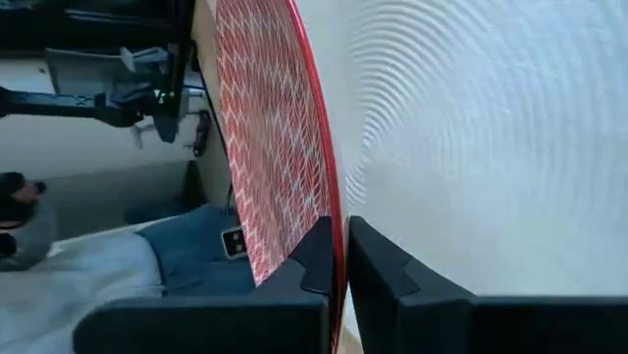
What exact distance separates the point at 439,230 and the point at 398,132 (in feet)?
0.240

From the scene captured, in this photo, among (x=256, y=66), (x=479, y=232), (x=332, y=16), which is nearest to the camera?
(x=256, y=66)

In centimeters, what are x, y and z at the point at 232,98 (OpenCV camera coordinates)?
(-4.2, -4.0, 16.1)

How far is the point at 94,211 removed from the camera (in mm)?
3286

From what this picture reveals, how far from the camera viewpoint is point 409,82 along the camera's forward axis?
0.216 meters

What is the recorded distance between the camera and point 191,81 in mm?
688

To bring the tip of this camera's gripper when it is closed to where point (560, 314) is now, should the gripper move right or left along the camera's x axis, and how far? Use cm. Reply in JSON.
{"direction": "right", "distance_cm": 1.7}

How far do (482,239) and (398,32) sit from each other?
0.474ft

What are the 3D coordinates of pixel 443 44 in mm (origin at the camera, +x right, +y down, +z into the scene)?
(77, -80, 192)

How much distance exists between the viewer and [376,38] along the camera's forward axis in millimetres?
233

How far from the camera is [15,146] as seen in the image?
8.327 ft

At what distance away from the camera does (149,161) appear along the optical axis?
3141 mm

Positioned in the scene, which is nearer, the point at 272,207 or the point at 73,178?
the point at 272,207

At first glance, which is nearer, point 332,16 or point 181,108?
point 332,16

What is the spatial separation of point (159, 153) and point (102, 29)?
9.275 ft

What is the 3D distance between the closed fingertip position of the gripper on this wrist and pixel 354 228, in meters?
0.016

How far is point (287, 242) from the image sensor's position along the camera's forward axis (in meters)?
0.143

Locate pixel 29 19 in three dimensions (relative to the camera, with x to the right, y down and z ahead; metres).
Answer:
(-0.442, -0.246, 0.492)

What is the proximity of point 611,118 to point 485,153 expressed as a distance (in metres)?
0.055

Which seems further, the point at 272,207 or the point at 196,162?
the point at 196,162

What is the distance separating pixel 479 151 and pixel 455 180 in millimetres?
23

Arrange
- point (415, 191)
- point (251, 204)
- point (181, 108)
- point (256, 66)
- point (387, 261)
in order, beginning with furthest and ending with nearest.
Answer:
point (181, 108) > point (415, 191) > point (251, 204) > point (256, 66) > point (387, 261)

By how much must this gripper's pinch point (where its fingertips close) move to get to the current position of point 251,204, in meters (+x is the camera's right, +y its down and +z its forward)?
(-0.043, -0.005, 0.055)

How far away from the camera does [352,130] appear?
266mm

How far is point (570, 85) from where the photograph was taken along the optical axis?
0.473ft

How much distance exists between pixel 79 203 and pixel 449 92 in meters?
3.827

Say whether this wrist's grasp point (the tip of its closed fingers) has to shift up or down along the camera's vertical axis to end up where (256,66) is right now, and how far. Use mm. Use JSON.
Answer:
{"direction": "up", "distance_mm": 67}
